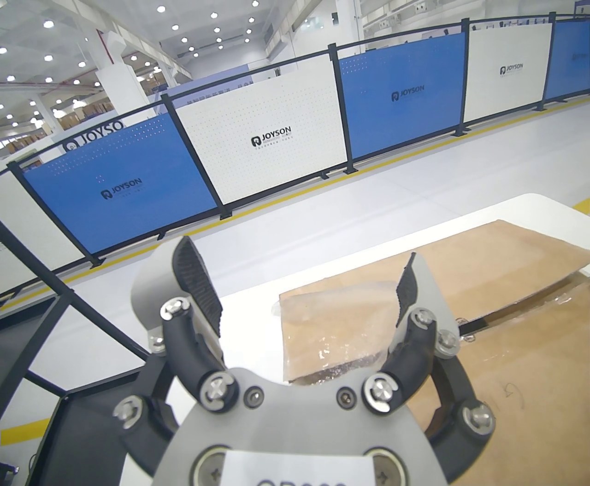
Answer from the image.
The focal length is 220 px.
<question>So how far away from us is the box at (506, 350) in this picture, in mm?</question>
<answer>163 mm</answer>
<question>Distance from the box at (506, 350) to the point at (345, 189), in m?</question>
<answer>2.160 m</answer>
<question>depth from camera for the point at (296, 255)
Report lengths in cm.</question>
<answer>158.3 cm</answer>
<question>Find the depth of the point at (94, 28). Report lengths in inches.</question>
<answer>114.4 in</answer>
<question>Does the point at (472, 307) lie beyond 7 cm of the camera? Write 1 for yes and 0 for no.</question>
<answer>1</answer>
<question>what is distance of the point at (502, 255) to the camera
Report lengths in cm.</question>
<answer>22.6 cm</answer>
